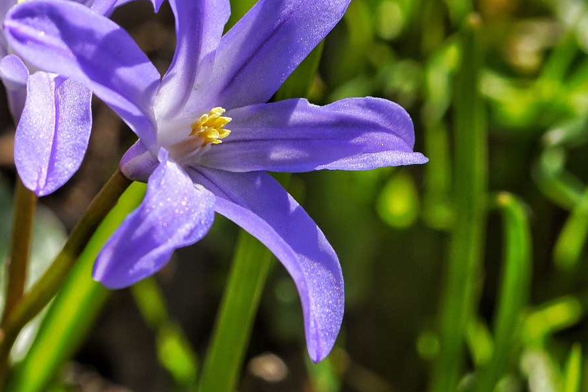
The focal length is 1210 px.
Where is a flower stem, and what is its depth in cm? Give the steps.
Position in the image: (19, 247)
Opposite edges: (4, 325), (20, 178)
Apparent size = sqrt((20 - 4)**2 + (325 - 178)**2) = 148 px
Real size ~ 1.1 cm
Distance = focal length * real size / apparent size = 1210 * 1.1 / 148 = 9.0 cm
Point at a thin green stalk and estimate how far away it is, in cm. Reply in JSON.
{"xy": [462, 230], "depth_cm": 10.8}
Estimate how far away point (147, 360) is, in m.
0.139
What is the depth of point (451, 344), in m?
0.113
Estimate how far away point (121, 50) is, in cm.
7.8
